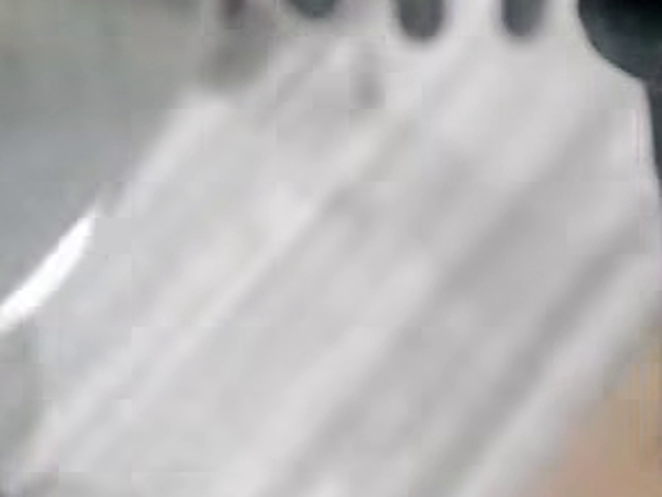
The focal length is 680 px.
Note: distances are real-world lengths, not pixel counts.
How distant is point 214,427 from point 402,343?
0.546 ft

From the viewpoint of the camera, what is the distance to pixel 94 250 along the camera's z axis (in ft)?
1.858

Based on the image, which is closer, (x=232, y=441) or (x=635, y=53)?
(x=635, y=53)

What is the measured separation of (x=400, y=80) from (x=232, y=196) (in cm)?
16.3

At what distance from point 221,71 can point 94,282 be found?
18.9 centimetres

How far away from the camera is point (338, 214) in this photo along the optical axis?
22.58 inches

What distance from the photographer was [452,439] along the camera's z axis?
0.631 meters

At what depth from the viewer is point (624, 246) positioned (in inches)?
23.73

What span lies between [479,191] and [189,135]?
241 millimetres

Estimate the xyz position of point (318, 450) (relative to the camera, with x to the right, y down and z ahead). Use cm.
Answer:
(-0.6, 16.9, 62.0)

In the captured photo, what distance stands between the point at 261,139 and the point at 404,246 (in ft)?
0.484

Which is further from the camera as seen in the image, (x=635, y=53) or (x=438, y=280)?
(x=438, y=280)

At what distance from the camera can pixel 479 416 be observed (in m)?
0.629

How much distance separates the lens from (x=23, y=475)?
1.982 ft

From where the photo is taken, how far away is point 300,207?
57.0 cm

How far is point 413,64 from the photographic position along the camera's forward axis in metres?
0.547

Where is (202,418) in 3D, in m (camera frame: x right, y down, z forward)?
(-0.099, 0.135, 0.605)

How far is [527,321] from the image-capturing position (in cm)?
61.1

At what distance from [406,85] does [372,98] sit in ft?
0.100

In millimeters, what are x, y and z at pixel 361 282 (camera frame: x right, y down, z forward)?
(28, 28, 589)
